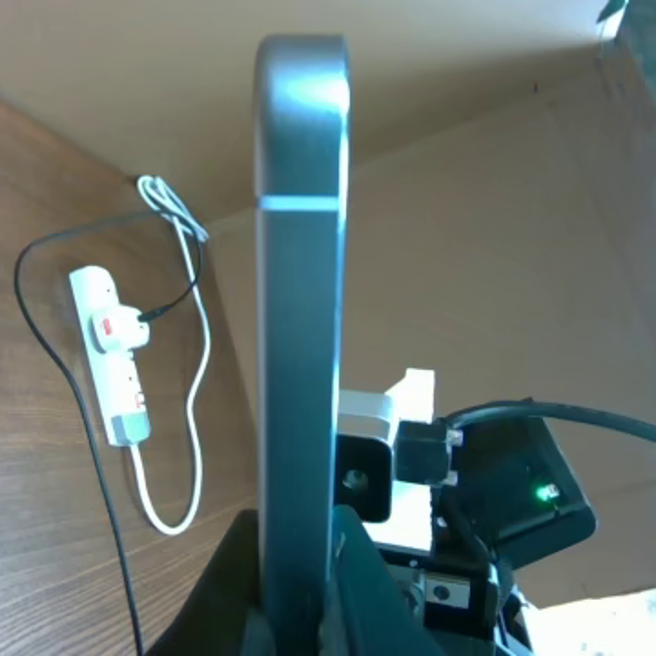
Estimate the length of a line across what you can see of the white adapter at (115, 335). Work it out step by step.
Actual size ≈ 19.8 cm
Endpoints: (100, 269), (140, 439)
Size in the image = √((140 - 100)² + (439 - 269)²) = 175 px
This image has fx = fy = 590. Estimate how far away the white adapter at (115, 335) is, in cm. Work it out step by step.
Distance from the camera = focal length · actual size / size in the image = 590 · 19.8 / 175 = 66.8 cm
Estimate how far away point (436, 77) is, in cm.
86.0
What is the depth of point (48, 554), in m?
0.505
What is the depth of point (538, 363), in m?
0.898
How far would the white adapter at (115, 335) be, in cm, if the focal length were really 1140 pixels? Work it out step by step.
Distance from the camera = focal length · actual size / size in the image = 1140 · 19.8 / 175 = 129.0 cm
